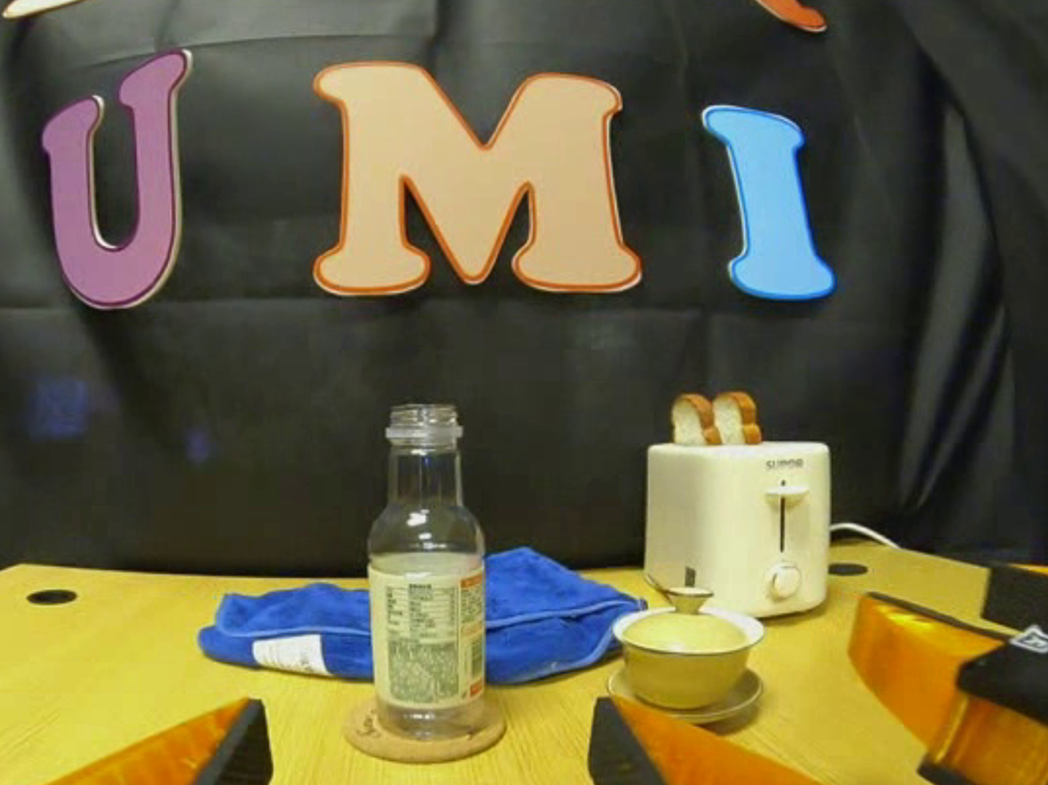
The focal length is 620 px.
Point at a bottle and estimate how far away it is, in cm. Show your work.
Location: (422, 541)
Opposite edges: (368, 575), (483, 568)
Apparent size = sqrt((483 - 368)^2 + (575 - 568)^2) = 115 px
Real size ≈ 5.9 cm
Depth = focal length * real size / apparent size = 620 * 5.9 / 115 = 31.8 cm
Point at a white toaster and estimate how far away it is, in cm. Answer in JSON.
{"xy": [734, 498], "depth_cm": 43.4}
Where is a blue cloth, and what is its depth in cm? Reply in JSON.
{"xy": [291, 629], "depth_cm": 42.7}
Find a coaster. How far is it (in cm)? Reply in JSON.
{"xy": [422, 752], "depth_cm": 28.9}
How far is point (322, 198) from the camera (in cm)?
60.7
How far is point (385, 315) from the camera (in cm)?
62.4
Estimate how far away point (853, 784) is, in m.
0.20
